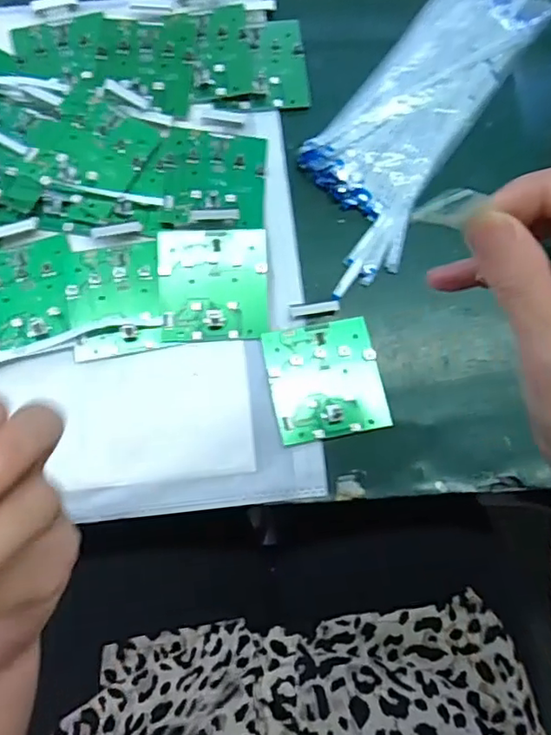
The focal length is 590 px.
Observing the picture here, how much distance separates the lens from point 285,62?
1.525 feet

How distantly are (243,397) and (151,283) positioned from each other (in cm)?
10.4

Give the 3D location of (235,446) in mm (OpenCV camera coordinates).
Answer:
(-27, 53, 403)

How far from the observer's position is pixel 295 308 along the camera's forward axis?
16.59 inches

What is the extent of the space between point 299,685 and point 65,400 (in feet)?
0.762

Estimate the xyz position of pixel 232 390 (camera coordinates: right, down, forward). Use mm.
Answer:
(-30, 16, 409)

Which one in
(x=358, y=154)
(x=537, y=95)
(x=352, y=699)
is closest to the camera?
(x=352, y=699)

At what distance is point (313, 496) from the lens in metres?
0.396

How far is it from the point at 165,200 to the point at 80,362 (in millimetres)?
131

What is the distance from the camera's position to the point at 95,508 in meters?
0.386

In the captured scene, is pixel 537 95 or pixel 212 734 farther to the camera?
pixel 537 95

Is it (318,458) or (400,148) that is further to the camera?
(400,148)

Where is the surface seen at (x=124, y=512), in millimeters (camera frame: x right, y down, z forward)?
(-99, 94, 390)

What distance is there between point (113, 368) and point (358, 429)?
172mm

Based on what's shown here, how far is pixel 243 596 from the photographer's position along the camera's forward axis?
566 millimetres

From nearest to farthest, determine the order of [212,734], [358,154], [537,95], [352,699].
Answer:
[212,734] < [352,699] < [358,154] < [537,95]

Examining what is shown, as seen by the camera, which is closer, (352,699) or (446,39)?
(352,699)

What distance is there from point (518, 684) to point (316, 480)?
0.211 metres

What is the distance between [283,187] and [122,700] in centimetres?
38.0

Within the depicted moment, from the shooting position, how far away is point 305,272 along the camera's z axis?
1.414ft

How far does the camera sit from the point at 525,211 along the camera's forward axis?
20.5cm

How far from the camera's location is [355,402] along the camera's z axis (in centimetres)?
41.1

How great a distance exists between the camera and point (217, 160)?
0.440 meters
